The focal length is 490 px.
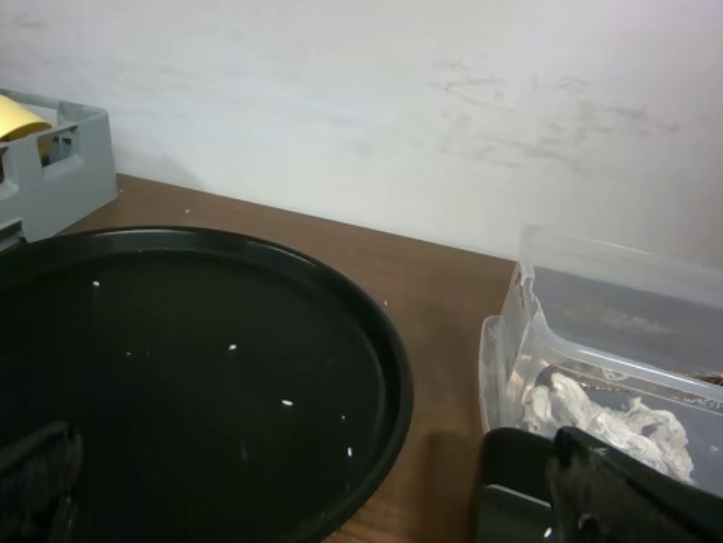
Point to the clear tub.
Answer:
[678, 315]

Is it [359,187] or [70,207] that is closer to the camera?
[70,207]

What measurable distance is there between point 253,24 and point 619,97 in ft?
1.329

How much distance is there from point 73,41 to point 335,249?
1.396 feet

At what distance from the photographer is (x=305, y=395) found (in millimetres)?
344

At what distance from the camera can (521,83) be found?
1.782ft

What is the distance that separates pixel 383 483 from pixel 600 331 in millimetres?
266

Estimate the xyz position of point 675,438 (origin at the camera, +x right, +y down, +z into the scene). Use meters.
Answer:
(0.194, 0.104, 0.323)

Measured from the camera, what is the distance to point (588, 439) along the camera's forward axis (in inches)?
3.49

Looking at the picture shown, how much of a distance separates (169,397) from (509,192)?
1.476ft

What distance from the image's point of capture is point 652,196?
580 millimetres

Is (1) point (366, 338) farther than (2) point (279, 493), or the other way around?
(1) point (366, 338)

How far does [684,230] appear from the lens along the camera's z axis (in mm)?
592

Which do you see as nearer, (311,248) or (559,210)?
(311,248)

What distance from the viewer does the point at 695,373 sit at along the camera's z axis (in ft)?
1.491

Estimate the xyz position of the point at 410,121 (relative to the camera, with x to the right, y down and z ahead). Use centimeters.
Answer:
(5.5, -17.4, 57.5)

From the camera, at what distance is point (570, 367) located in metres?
0.282

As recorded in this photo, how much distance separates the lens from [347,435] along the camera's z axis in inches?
12.64
